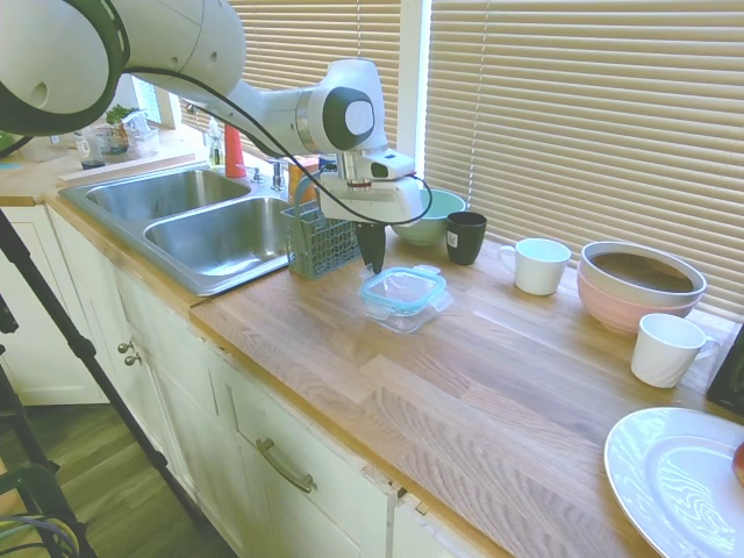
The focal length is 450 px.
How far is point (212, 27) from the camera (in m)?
0.409
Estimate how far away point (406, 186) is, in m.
0.701
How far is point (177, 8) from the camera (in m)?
0.380
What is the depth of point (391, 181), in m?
0.698
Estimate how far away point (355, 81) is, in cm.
64.9
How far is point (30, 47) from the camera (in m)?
0.264
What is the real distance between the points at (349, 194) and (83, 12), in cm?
51.6
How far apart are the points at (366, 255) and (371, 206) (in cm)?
9.9
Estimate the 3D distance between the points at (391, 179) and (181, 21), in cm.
36.6
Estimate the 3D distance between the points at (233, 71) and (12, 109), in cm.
21.7
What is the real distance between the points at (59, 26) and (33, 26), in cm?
1.4
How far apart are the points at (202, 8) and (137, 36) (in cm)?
6.5
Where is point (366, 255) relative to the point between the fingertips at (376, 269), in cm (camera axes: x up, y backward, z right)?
2.5, 1.4, -1.7
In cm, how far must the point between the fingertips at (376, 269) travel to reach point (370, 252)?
3.6
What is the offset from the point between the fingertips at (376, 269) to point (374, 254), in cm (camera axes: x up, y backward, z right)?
2.6, 2.8, -0.2
